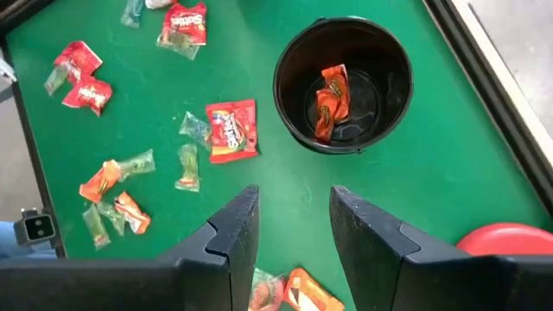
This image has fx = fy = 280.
[request] Is the point at (x=26, y=212) nearer the camera than the black cup at (x=386, y=86) is? (yes/no)
[reply] No.
[request] Compared with the point at (x=225, y=231), is the point at (x=537, y=172) closer to the camera? (yes/no)
[reply] No.
[request] Compare the depth of the point at (x=161, y=184) and the point at (x=422, y=81); which is closer to the camera?
[reply] The point at (x=422, y=81).
[request] Give me the range from the camera to the point at (x=308, y=269). [m] Round it.
[reply] Approximately 0.40m.
[request] How far into the scene is the point at (x=95, y=234), counting from the camera, in m? Round it.
[reply] Approximately 0.49m.
